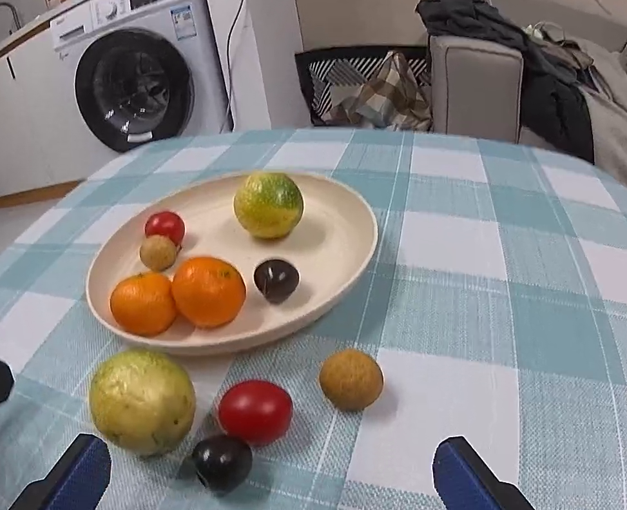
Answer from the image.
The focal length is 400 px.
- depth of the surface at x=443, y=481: 0.096 m.
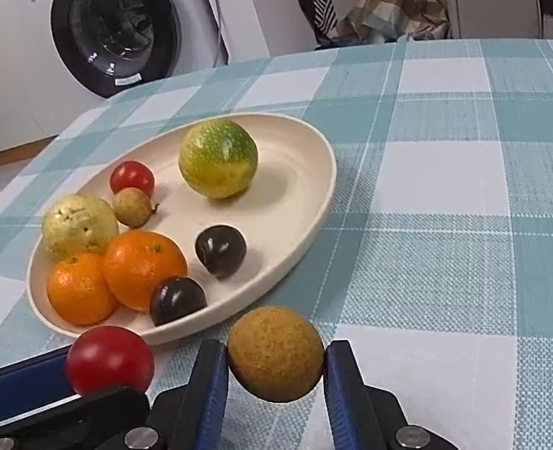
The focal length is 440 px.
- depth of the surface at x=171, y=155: 0.327 m.
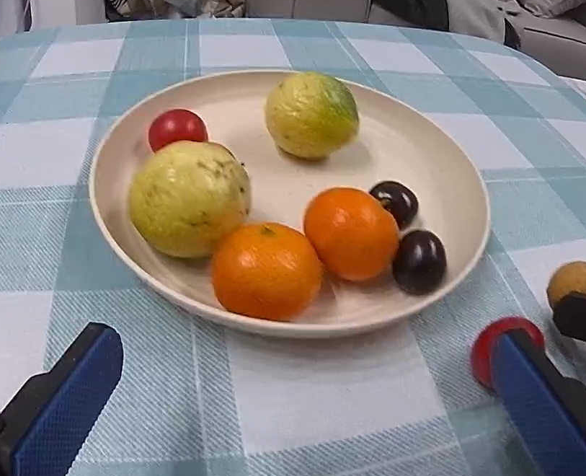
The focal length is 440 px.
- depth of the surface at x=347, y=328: 0.146 m.
